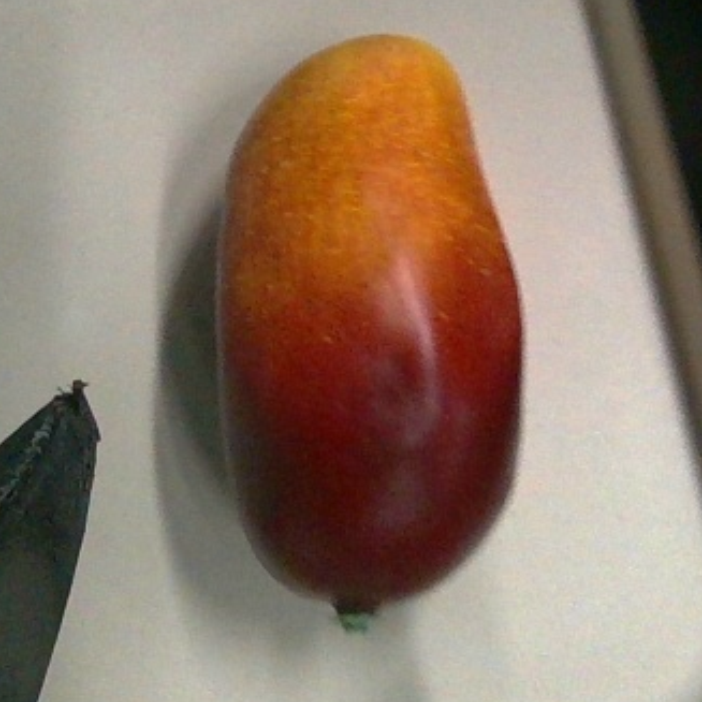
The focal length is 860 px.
**Question:** the mango, width
[mm]
**Answer:** My estimate is 55 millimeters.

**Question:** How much does the mango measure along its longest side? [mm]
**Answer:** I make the mango about 113 millimeters.

**Question:** In this picture, how far from the camera is the mango? [mm]
**Answer:** It's about 142 millimeters away.

